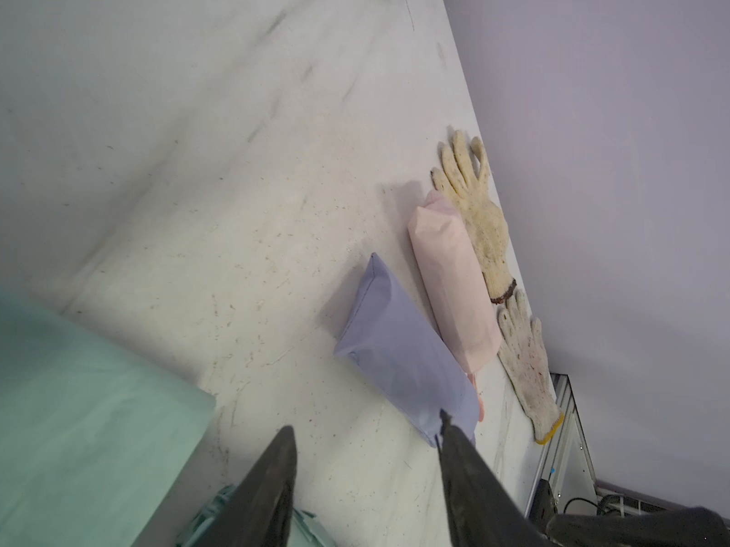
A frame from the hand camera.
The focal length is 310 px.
gripper-closest of the lilac fabric pouch at column 389, row 340 and the cream knitted work glove at column 462, row 185 - The lilac fabric pouch
the pastel pink pouch at column 451, row 270 left/right of gripper - Right
the pastel pink pouch at column 451, row 270 distance along gripper axis - 197 millimetres
left/right shift for the mint green fabric sleeve at column 73, row 426 - Left by 124 millimetres
